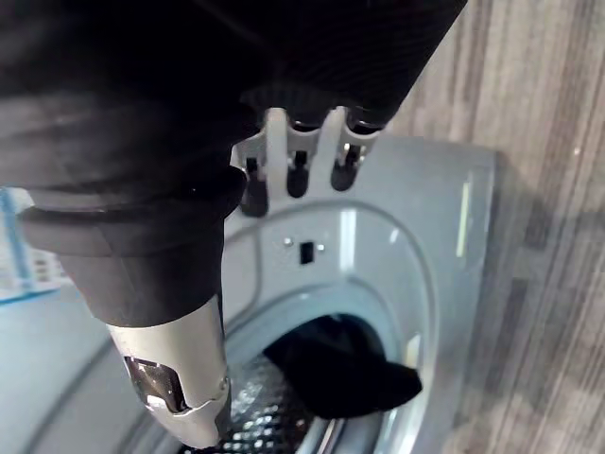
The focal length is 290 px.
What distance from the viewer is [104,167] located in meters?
0.046

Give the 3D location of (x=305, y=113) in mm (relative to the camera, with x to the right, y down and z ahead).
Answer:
(3, -38, 88)

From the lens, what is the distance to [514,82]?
16.99 inches

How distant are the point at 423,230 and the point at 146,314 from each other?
38.1 cm

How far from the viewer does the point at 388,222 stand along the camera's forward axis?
1.082ft

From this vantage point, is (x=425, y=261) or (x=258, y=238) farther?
(x=425, y=261)

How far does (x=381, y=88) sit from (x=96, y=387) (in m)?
0.208

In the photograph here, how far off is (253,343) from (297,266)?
0.075 metres

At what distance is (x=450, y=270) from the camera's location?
453mm

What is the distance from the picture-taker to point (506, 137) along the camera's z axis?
1.500 ft

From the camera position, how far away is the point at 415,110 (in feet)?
1.812

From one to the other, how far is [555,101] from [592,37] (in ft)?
0.273

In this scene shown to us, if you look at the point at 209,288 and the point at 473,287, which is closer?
the point at 209,288

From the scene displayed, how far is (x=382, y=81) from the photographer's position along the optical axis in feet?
0.246

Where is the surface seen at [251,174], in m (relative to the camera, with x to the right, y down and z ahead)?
(-0.020, -0.030, 0.137)

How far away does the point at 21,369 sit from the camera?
14.2 cm

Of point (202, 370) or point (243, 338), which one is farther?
point (243, 338)
